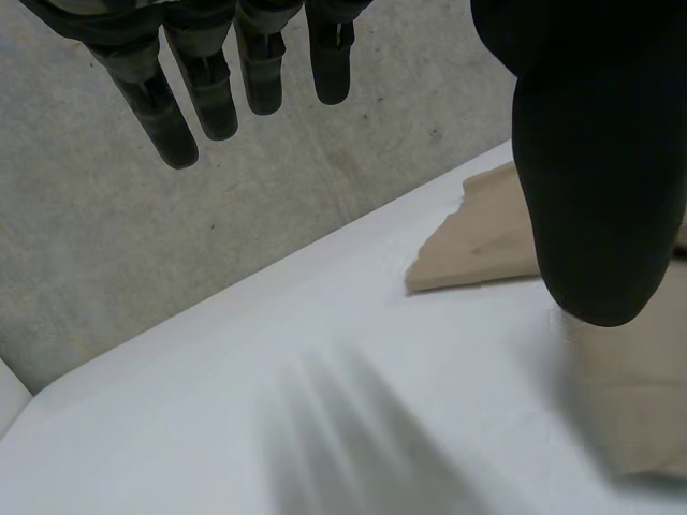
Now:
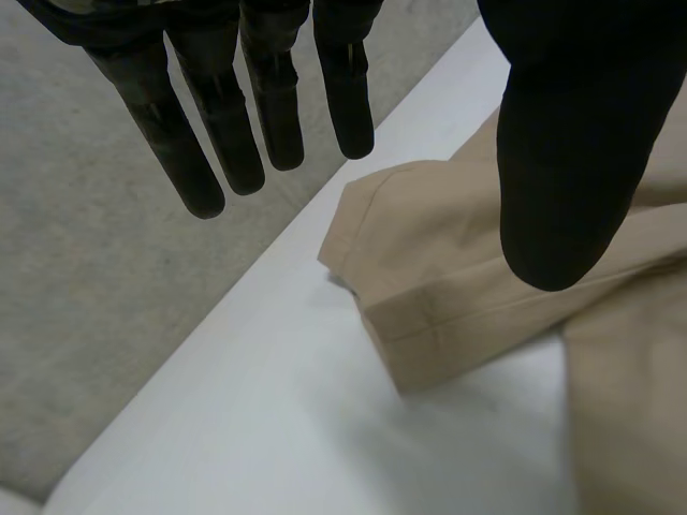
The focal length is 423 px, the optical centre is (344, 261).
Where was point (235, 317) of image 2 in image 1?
[251, 296]
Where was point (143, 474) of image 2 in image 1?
[118, 399]
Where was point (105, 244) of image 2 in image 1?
[168, 192]
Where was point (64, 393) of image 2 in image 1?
[87, 307]
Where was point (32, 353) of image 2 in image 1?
[75, 263]
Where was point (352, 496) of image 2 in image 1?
[268, 480]
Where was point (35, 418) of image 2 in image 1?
[56, 319]
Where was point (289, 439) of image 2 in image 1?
[242, 414]
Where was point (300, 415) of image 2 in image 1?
[260, 398]
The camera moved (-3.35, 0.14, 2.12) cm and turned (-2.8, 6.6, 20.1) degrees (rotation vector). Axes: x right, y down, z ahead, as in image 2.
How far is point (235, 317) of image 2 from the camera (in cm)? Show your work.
Same point in image 1: (251, 296)
Lens distortion: small
With the camera's turn undone = (251, 296) rotated by (2.8, -6.6, -20.1) degrees = (215, 316)
Disparity in x = 215 - 235 = -20 px
Pixels from centre = 215 - 344 = -129 px
Depth = (focal length * move right - pixels from centre * move ahead) / disparity = (423 * (-3.35) - (-129) * 2.12) / (-20) = (-1417.05 - (-273.48)) / (-20) = -1143.57 / (-20) = 57.2 cm
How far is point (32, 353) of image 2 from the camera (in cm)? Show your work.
Same point in image 1: (75, 263)
Lens distortion: small
With the camera's turn undone = (75, 263) rotated by (2.8, -6.6, -20.1) degrees = (19, 351)
Disparity in x = 19 - 32 = -13 px
Pixels from centre = 19 - 344 = -325 px
Depth = (focal length * move right - pixels from centre * move ahead) / disparity = (423 * (-3.35) - (-325) * 2.12) / (-13) = (-1417.05 - (-689)) / (-13) = -728.05 / (-13) = 56.0 cm
